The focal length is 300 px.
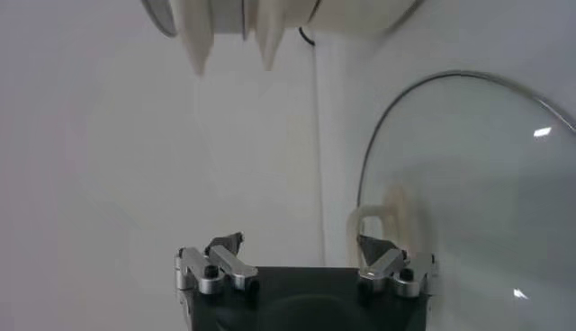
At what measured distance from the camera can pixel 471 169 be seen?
0.654 feet

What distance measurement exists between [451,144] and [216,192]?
0.414 m

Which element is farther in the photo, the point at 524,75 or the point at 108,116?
the point at 108,116

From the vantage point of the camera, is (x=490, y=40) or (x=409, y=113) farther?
(x=409, y=113)

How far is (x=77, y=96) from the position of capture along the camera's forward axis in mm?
526

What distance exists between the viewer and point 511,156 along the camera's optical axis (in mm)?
169

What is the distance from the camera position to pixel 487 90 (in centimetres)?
18.3

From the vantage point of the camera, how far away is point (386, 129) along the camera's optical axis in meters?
0.304

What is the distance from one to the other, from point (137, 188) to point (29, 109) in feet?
0.759

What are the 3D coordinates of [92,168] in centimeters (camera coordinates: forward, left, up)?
(52.1, 35.0, -0.3)

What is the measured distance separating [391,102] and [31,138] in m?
0.594

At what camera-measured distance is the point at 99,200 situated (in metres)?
0.518

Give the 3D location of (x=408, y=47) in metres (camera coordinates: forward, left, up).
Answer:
(0.258, -0.104, 0.105)

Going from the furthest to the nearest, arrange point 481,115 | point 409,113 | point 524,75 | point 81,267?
point 81,267
point 409,113
point 481,115
point 524,75

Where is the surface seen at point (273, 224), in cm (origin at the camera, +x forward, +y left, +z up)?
(54.5, 3.0, -10.6)

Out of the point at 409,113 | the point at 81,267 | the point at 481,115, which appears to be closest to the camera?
the point at 481,115

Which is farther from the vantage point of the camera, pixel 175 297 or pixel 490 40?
pixel 175 297

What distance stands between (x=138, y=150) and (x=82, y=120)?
0.367 feet

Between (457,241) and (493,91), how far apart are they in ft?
0.351

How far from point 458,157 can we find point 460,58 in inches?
2.72

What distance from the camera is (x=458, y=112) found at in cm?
20.8

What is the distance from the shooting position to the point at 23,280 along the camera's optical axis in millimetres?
497

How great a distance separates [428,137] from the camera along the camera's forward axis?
0.788 ft
